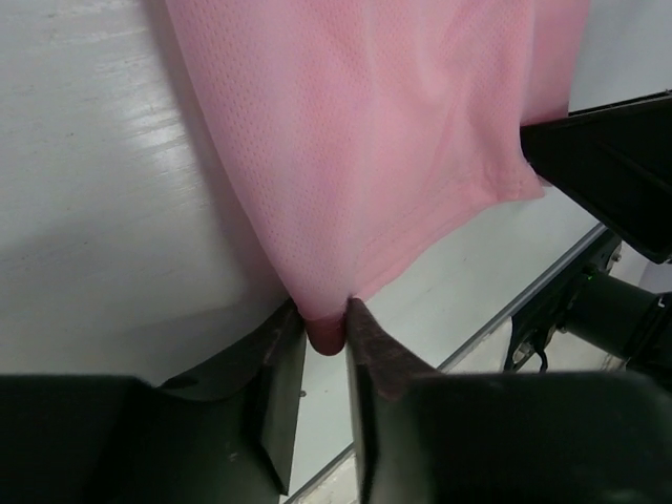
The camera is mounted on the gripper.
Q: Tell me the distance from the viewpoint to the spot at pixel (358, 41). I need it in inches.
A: 4.5
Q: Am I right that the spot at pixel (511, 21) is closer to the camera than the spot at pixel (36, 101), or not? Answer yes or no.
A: no
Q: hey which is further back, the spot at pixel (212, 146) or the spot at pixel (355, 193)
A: spot at pixel (355, 193)
